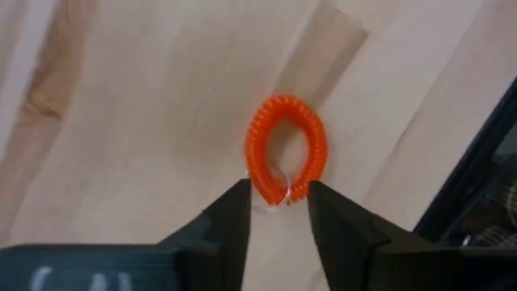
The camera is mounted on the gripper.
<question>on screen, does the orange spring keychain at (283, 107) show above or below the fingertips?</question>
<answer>above</answer>
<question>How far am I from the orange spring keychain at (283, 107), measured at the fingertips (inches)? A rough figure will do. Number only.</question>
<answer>2</answer>
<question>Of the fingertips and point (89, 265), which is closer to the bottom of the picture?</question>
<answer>point (89, 265)</answer>
